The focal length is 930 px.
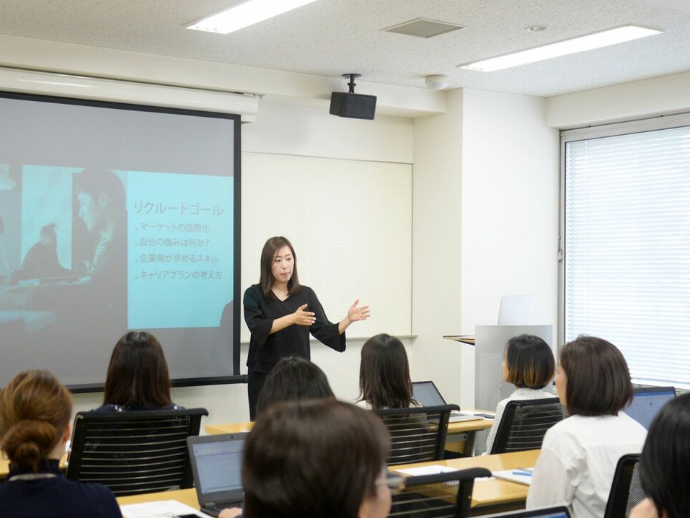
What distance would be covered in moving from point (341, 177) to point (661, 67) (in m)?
2.38

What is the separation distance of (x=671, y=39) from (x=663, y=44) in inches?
5.1

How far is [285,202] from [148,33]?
1809 millimetres

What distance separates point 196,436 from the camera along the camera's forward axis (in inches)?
109

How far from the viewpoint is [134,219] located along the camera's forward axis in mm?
5970

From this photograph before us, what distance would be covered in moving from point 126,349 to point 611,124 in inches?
195

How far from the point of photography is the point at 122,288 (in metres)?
5.91

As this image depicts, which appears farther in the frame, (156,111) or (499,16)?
(156,111)

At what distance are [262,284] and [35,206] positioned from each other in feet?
4.88

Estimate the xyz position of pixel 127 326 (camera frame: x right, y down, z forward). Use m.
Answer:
(-1.40, 0.44, 5.93)

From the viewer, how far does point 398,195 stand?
749 cm

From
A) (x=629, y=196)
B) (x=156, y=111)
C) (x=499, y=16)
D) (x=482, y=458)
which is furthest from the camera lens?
(x=629, y=196)

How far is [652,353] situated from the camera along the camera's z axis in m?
7.03

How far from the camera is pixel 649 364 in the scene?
23.2 feet

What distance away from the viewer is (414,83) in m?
6.91

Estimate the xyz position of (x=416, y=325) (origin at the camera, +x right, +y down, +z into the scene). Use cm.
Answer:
(57, 54, 752)

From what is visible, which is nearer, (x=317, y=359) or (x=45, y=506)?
(x=45, y=506)

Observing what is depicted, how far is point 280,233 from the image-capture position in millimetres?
6802

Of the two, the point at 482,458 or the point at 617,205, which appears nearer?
the point at 482,458

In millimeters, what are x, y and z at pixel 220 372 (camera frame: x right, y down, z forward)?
(-850, 778, 6306)

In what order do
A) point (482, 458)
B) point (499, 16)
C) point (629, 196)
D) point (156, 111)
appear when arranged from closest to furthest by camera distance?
point (482, 458) → point (499, 16) → point (156, 111) → point (629, 196)

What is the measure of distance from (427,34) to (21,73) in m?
2.42

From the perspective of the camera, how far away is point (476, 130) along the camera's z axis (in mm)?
7182
